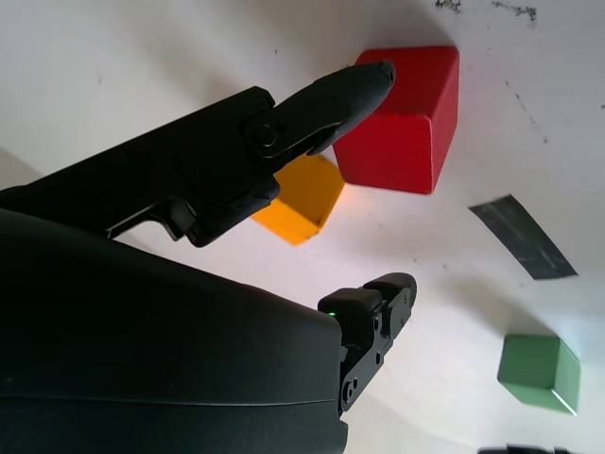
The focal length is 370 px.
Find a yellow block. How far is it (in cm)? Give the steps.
Location: (312, 183)
Endpoints: (280, 236), (323, 157)
Apparent size = √((323 − 280)² + (236 − 157)²) = 90 px
True size ≈ 6.5 cm
Depth = focal length × true size / apparent size = 370 × 6.5 / 90 = 26.7 cm
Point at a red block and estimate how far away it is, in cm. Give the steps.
Location: (395, 151)
Endpoints: (387, 189), (408, 48)
Apparent size = √((408 − 387)² + (189 − 48)²) = 143 px
True size ≈ 6.6 cm
Depth = focal length × true size / apparent size = 370 × 6.6 / 143 = 17.1 cm
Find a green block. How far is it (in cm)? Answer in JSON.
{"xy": [539, 371], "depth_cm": 31.4}
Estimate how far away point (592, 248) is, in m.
0.224
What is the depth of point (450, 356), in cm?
43.6
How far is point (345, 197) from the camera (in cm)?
29.0
